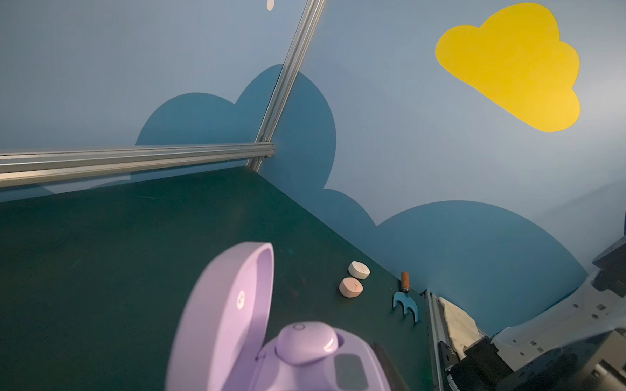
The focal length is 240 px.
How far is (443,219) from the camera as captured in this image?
0.693 metres

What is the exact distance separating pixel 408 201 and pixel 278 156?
0.448m

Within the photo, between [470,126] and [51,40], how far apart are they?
788 millimetres

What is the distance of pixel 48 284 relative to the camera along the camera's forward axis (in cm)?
27.0

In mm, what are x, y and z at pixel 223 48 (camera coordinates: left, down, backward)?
(187, -281, -526)

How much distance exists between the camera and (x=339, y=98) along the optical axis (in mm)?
726

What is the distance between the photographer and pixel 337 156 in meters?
0.765

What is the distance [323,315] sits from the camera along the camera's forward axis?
44.0cm

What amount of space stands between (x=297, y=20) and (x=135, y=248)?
0.651m

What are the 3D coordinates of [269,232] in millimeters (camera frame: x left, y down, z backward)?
(109, 89, -572)

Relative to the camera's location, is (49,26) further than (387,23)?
No

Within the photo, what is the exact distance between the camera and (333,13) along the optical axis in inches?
26.91

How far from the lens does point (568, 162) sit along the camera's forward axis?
57.4cm

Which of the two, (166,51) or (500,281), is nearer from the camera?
(166,51)

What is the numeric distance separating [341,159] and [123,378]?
2.200 feet

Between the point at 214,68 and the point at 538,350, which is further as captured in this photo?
the point at 214,68

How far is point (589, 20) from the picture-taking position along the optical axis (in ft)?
1.742

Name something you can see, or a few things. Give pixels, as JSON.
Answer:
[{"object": "lavender clamshell charging case", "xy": [228, 328]}]
